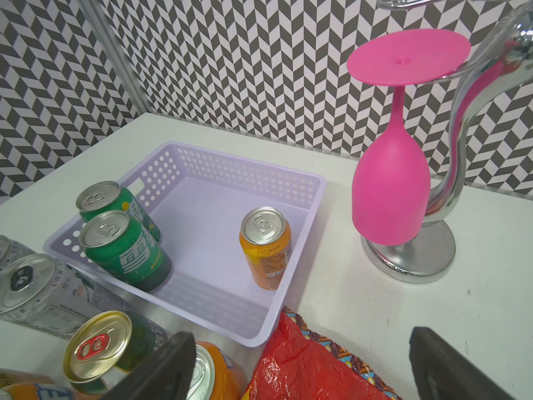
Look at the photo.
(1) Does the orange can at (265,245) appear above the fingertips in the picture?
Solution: Yes.
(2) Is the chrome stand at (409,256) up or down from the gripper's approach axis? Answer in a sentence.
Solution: In the end effector's frame, pointing straight at the chrome stand at (409,256) requires the gripper to move down.
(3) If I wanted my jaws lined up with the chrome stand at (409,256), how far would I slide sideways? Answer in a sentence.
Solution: The left-right offset of the chrome stand at (409,256) with respect to the end effector is 7 inches right.
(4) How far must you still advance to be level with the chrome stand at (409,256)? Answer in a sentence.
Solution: The approach depth from the fingertips to the chrome stand at (409,256) is about 8 inches.
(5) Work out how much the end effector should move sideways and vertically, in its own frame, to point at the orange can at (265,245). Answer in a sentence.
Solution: To center the orange can at (265,245) on the tool axis, the gripper moves 1 inch left and 3 inches down.
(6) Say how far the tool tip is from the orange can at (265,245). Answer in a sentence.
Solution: The distance from the fingertips to the orange can at (265,245) is 7 inches.
